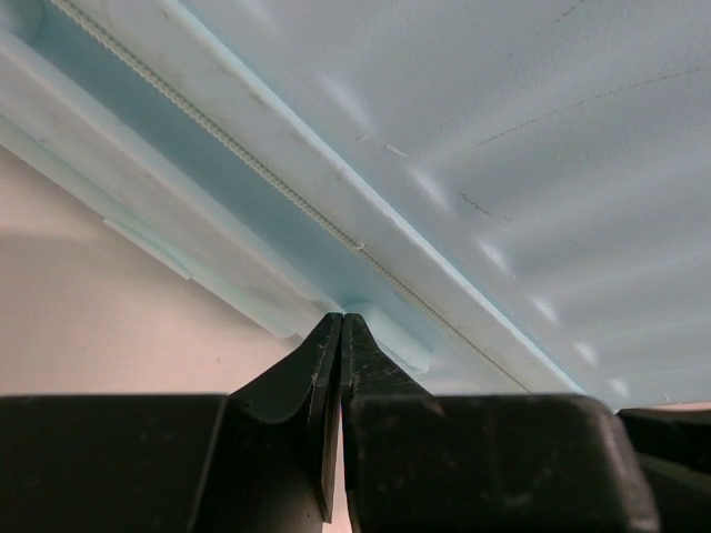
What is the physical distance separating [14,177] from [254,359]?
133 millimetres

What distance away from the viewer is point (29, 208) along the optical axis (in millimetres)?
173

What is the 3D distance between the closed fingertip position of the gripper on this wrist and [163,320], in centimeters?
10.1

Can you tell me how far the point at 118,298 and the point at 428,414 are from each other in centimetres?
19.3

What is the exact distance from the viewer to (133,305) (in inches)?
7.66

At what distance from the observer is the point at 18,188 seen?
0.17m

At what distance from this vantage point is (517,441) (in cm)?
3.2

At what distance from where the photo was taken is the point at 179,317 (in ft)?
0.68

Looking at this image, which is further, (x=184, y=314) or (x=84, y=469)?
(x=184, y=314)

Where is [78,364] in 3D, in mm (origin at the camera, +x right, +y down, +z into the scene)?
(-113, 37, 173)

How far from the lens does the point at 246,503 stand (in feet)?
0.14

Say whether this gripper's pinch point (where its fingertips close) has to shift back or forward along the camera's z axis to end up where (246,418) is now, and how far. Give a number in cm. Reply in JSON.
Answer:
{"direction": "back", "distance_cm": 10.9}

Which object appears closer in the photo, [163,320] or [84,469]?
[84,469]

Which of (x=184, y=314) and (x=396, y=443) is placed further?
(x=184, y=314)

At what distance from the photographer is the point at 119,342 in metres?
0.19

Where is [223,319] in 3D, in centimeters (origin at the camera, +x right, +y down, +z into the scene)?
(-7.0, 2.4, 22.5)

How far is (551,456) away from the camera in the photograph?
31mm

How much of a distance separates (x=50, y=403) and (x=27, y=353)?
6.43 inches

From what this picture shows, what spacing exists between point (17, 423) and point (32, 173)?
0.19 meters

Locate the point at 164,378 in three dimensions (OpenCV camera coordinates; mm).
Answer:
(-88, 48, 197)

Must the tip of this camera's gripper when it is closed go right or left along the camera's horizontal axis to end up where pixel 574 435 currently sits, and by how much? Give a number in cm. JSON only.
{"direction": "right", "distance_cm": 2.2}

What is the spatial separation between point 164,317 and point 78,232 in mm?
52

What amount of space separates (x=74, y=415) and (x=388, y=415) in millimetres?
24

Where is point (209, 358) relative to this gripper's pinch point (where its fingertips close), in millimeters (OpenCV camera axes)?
(-68, 26, 65)

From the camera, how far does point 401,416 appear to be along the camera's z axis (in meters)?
0.03
